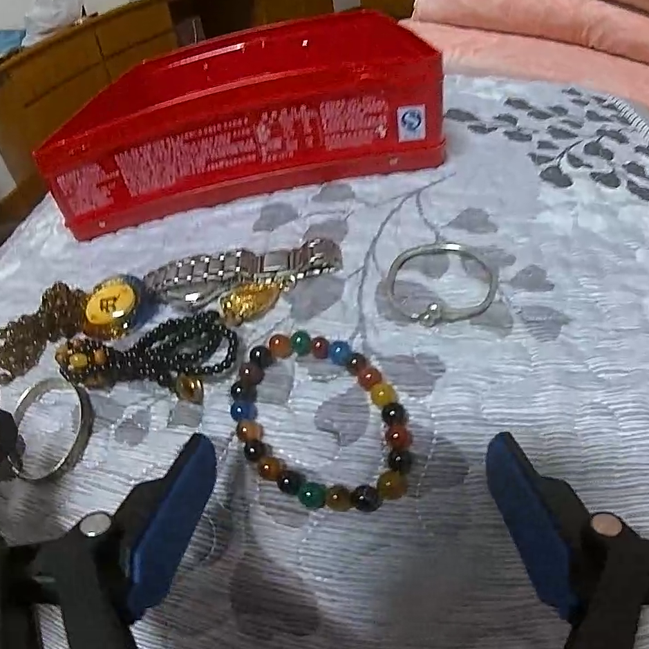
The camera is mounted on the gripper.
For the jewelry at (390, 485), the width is 55 mm.
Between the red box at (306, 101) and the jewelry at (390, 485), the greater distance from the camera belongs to the red box.
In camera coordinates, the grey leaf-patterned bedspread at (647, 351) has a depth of 136 mm.
